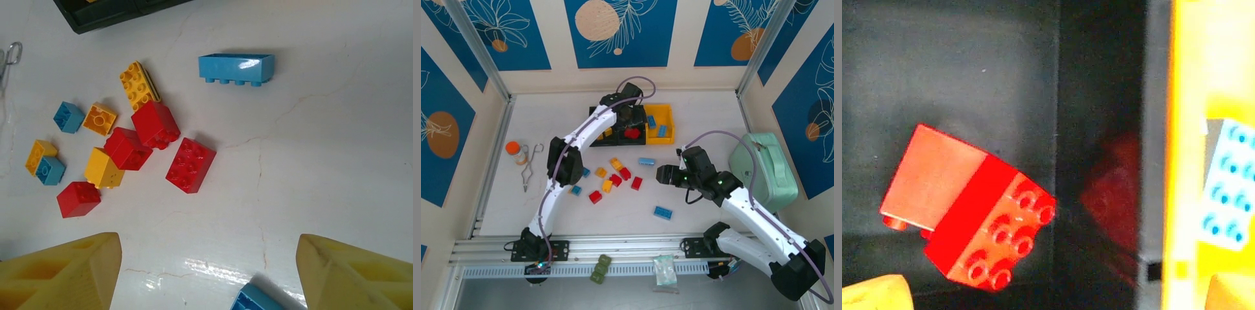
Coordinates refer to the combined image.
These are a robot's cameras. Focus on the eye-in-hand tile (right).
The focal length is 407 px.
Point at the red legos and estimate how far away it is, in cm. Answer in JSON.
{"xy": [974, 224], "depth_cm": 15.4}
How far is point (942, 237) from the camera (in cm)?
15.9
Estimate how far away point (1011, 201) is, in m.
0.156
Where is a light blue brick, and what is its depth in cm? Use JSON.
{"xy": [1235, 187], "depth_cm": 20.7}
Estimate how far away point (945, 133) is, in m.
0.177
